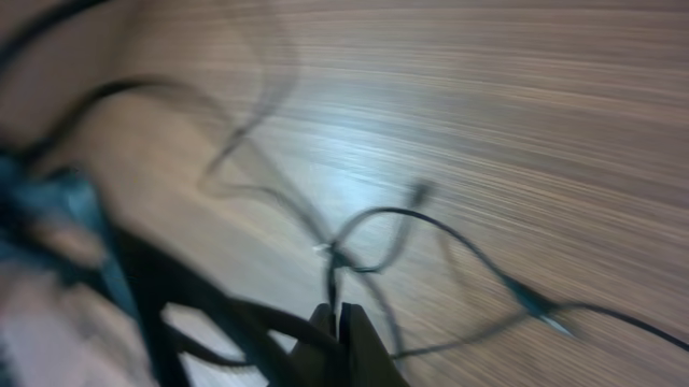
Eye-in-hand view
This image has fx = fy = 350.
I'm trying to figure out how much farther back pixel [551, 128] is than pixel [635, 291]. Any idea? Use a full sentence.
Relative to pixel [635, 291], pixel [551, 128] is further back by 0.046 m.
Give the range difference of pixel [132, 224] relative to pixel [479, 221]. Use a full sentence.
The additional distance from the camera to pixel [132, 224], beyond pixel [479, 221], is 0.247 m.
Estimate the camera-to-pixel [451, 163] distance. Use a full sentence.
From the lens, pixel [451, 163] is about 0.296 m away.
